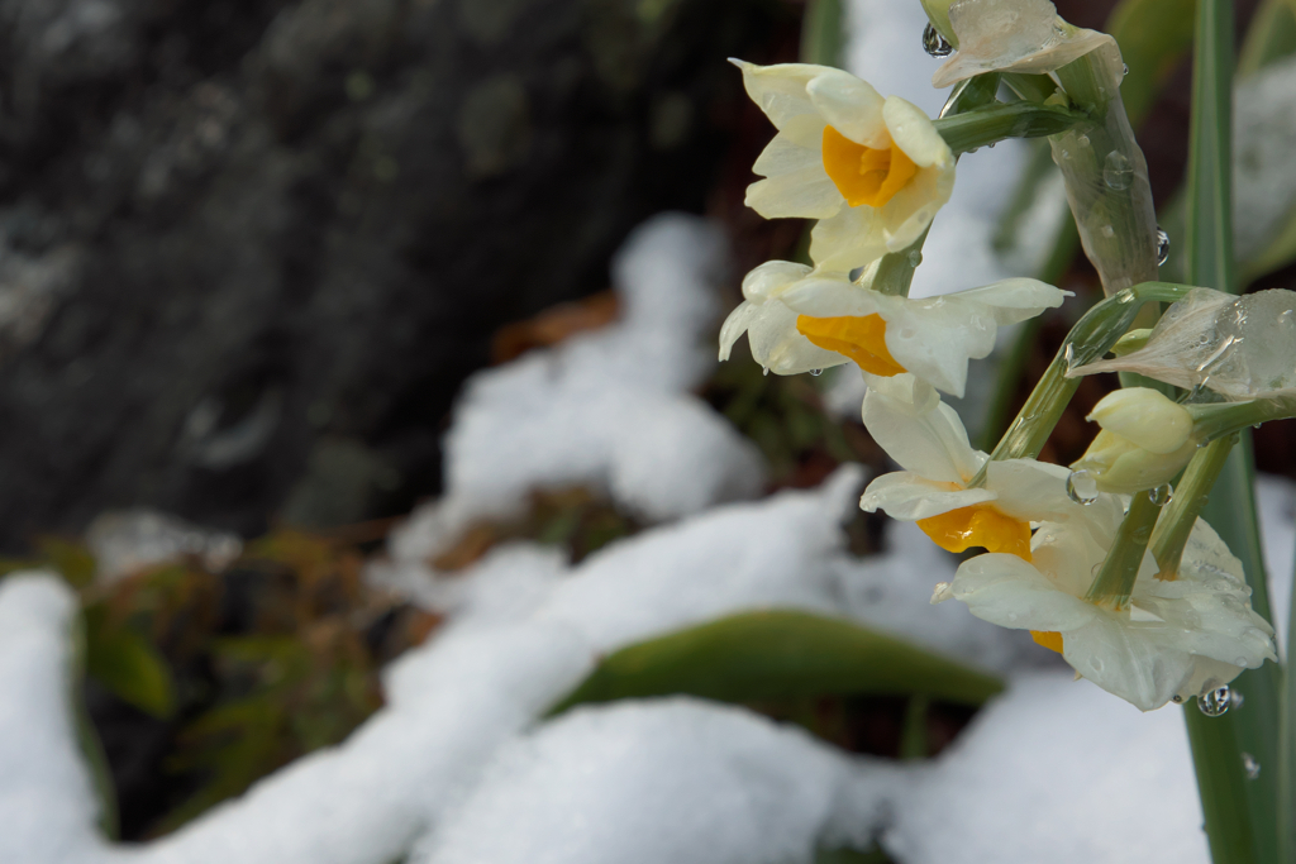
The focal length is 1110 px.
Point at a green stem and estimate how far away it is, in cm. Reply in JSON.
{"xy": [1070, 358], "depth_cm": 10.4}
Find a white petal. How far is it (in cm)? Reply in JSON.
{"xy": [1018, 596], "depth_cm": 10.6}
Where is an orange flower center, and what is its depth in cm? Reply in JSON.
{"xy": [978, 530], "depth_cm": 11.0}
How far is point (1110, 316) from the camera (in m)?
0.103
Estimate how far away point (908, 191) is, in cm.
10.3
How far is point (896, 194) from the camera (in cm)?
10.4
